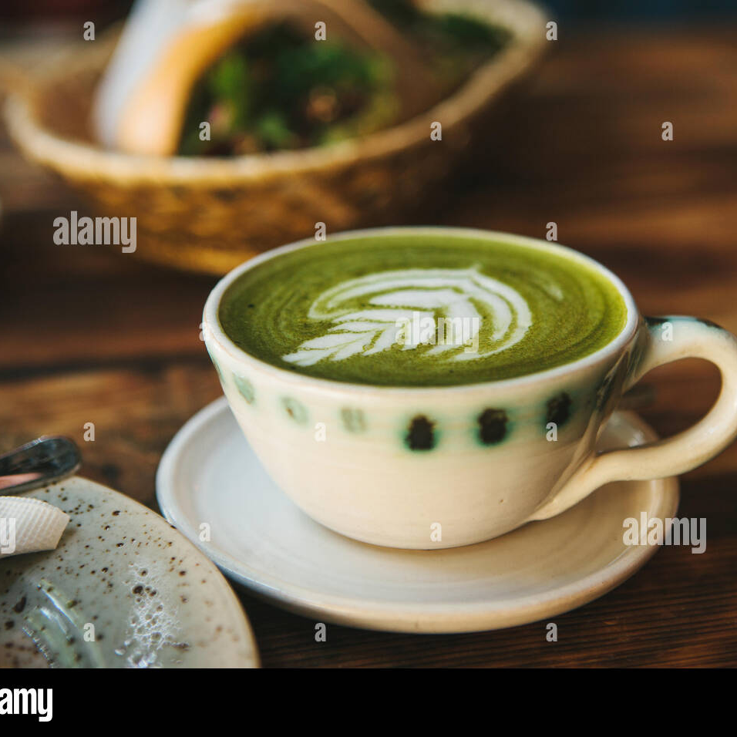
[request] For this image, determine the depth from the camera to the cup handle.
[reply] 35.6 centimetres.
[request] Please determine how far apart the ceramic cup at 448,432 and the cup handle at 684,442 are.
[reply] 7.3 centimetres.
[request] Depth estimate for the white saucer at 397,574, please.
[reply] 34.1 centimetres.
